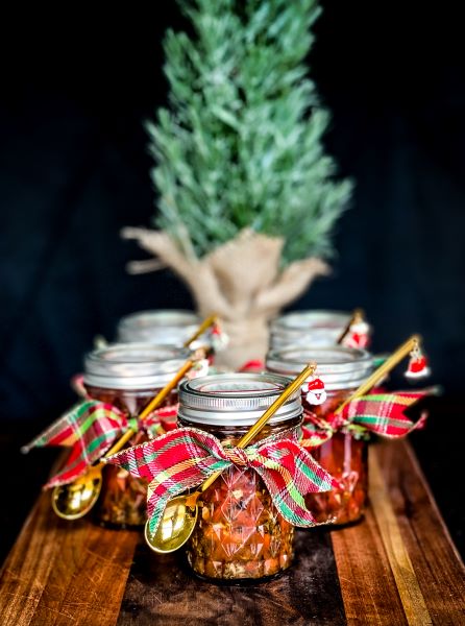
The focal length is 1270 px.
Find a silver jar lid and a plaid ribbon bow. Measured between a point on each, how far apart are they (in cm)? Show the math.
Silver jar lid: pixel (236, 399), depth ≈ 68.3 cm
Plaid ribbon bow: pixel (210, 457), depth ≈ 68.5 cm
Difference across the image ≈ 3.5 cm
Depth difference = 68.5 − 68.3 = 0.2 cm
Distance = √(difference across the image² + depth difference²) = √(3.5² + 0.2²) = 3.5 cm
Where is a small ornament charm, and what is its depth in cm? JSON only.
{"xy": [358, 333], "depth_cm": 84.7}
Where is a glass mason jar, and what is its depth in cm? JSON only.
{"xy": [239, 490], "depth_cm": 69.6}
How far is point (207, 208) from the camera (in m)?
1.032
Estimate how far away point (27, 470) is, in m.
0.998
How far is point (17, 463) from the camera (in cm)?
101.6
